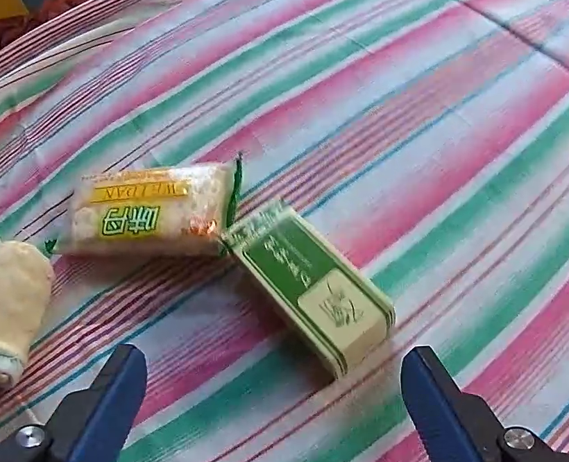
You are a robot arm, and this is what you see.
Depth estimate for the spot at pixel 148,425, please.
0.171m
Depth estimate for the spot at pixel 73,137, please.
0.274m
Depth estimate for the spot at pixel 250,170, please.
0.229m
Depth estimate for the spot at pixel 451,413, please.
0.078m
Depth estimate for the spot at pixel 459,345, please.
0.164m
